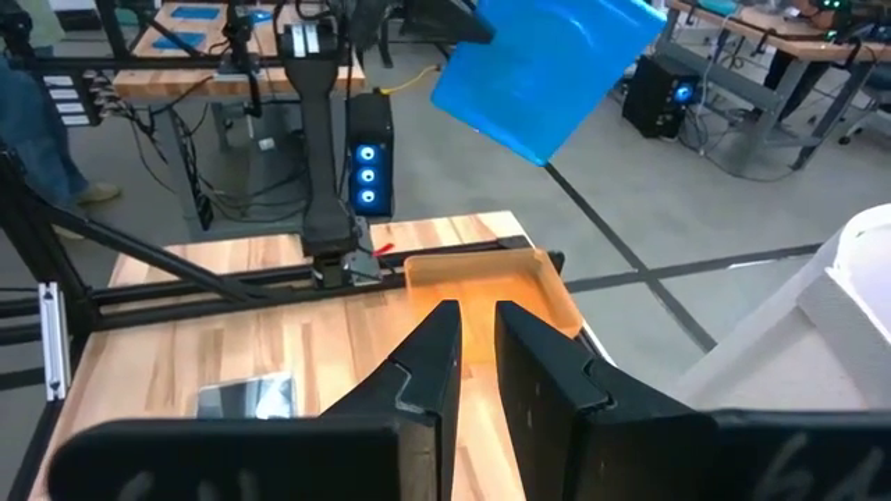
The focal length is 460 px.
the blue case seen at x=524, y=84 ahead of fingertips along the approach axis = 34 cm
finger alignment to the blue case seen at x=524, y=84 = right by 6 cm, then up by 5 cm
